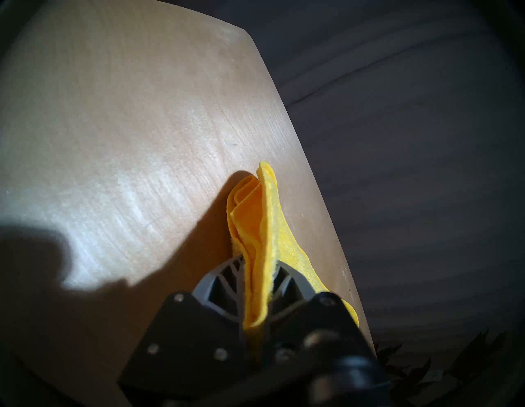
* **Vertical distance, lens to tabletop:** 12 centimetres.
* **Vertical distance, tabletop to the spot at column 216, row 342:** 7 centimetres.
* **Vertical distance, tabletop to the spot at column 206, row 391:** 8 centimetres.
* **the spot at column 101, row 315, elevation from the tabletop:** 0 centimetres.
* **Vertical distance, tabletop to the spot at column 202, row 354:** 7 centimetres.
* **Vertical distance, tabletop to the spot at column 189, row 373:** 7 centimetres.
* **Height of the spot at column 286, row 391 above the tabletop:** 9 centimetres.
